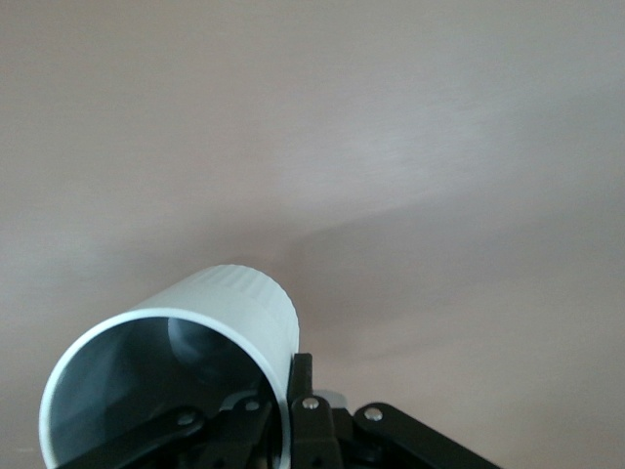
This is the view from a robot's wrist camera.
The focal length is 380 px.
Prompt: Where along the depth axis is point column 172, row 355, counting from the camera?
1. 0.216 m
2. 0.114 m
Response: 1. 0.216 m

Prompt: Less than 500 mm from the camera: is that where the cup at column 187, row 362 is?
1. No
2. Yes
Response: 2. Yes

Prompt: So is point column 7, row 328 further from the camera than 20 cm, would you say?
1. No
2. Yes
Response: 2. Yes

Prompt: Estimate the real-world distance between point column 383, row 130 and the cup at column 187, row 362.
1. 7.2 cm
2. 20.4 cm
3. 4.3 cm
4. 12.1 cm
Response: 2. 20.4 cm

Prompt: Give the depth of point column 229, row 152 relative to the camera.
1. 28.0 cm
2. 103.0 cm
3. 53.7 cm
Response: 1. 28.0 cm

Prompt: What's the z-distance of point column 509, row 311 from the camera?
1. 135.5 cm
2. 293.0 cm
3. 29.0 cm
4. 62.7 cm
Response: 3. 29.0 cm

